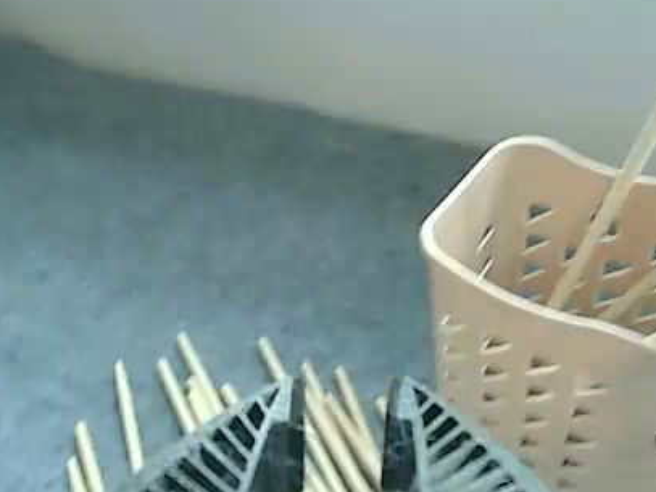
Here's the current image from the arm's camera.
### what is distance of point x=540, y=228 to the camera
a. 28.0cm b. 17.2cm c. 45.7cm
a

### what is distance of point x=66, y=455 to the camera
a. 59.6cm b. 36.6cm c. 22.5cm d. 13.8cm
b

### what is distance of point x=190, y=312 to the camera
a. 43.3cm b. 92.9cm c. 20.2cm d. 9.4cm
a

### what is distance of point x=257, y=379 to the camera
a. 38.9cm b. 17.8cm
a

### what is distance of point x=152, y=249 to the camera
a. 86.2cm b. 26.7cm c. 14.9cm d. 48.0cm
d

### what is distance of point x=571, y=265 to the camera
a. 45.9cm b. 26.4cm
b

